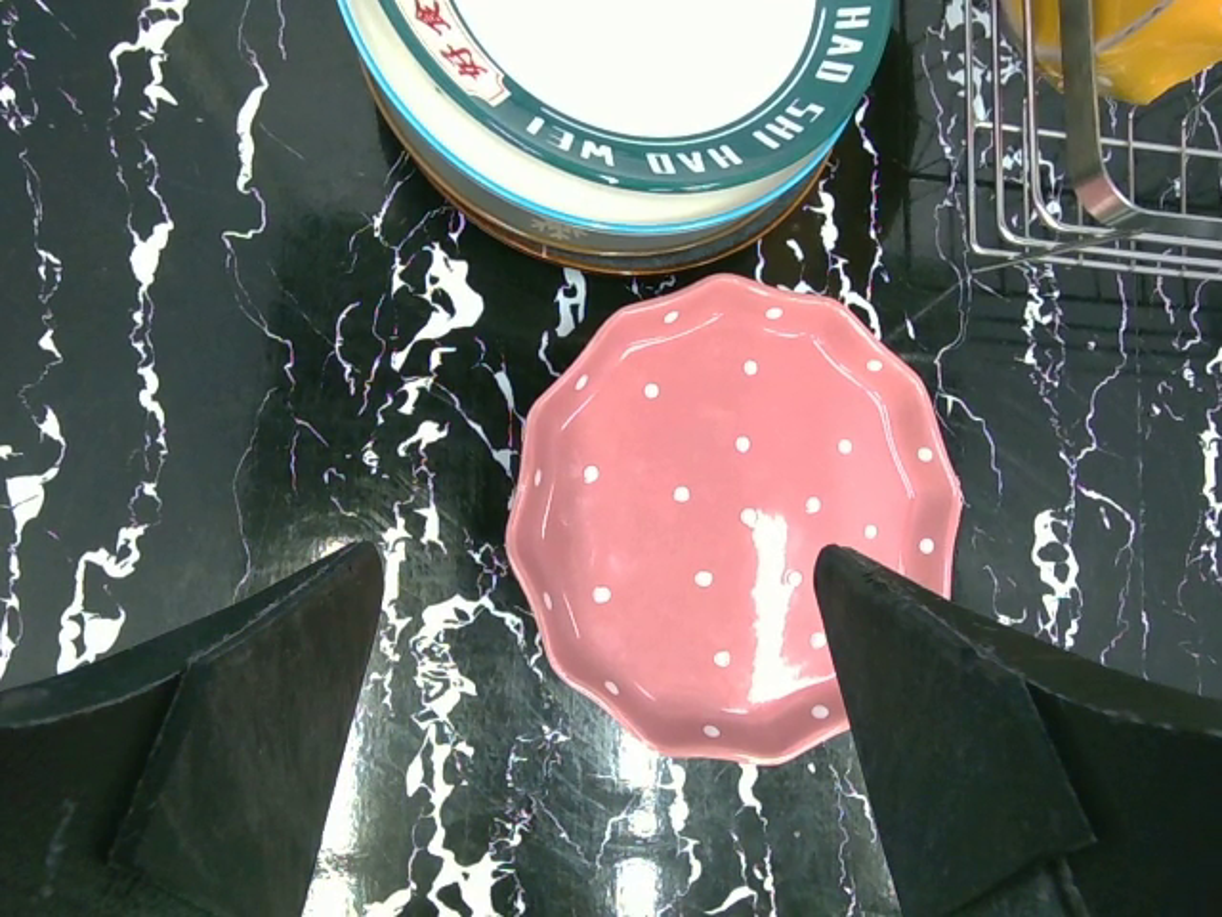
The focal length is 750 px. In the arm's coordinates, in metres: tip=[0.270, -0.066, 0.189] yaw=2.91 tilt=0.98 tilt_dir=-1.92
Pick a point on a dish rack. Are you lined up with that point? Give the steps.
Dish rack: at (1083, 180)
Spot straight below the gripper: (543, 551)
Offset right in the image ≈ 0.184 m
Offset up in the image ≈ 0.134 m
Image right, in the arm's axes = (cos(yaw), sin(yaw)) = (cos(2.91), sin(2.91)) = (-0.973, 0.230)
Image up, in the arm's axes = (-sin(yaw), cos(yaw)) = (-0.230, -0.973)
Move = offset right × image right + offset up × image up = 0.184 × (-0.973, 0.230) + 0.134 × (-0.230, -0.973) = (-0.210, -0.088) m
Target = tip + move = (0.270, -0.066) + (-0.210, -0.088) = (0.060, -0.154) m
Length of the move = √((-0.210)² + (-0.088)²) = 0.228 m
Lined up (within 0.02 m)? 0.228 ≥ 0.02, so no
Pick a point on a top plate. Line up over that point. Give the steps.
Top plate: at (631, 94)
Spot straight below the gripper: (543, 551)
Offset right in the image ≈ 0.025 m
Offset up in the image ≈ 0.163 m
Image right, in the arm's axes = (cos(yaw), sin(yaw)) = (cos(2.91), sin(2.91)) = (-0.973, 0.230)
Image up, in the arm's axes = (-sin(yaw), cos(yaw)) = (-0.230, -0.973)
Move = offset right × image right + offset up × image up = 0.025 × (-0.973, 0.230) + 0.163 × (-0.230, -0.973) = (-0.062, -0.153) m
Target = tip + move = (0.270, -0.066) + (-0.062, -0.153) = (0.208, -0.219) m
Length of the move = √((-0.062)² + (-0.153)²) = 0.165 m
Lined up before the move (within 0.02 m)? 0.165 ≥ 0.02, so no
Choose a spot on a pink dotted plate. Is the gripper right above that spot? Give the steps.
Pink dotted plate: at (732, 430)
Spot straight below the gripper: (543, 551)
Offset right in the image ≈ 0.080 m
Offset up in the image ≈ 0.051 m
Image right, in the arm's axes = (cos(yaw), sin(yaw)) = (cos(2.91), sin(2.91)) = (-0.973, 0.230)
Image up, in the arm's axes = (-sin(yaw), cos(yaw)) = (-0.230, -0.973)
Move = offset right × image right + offset up × image up = 0.080 × (-0.973, 0.230) + 0.051 × (-0.230, -0.973) = (-0.090, -0.031) m
Target = tip + move = (0.270, -0.066) + (-0.090, -0.031) = (0.180, -0.097) m
Length of the move = √((-0.090)² + (-0.031)²) = 0.095 m
Lined up (within 0.02 m)? 0.095 ≥ 0.02, so no
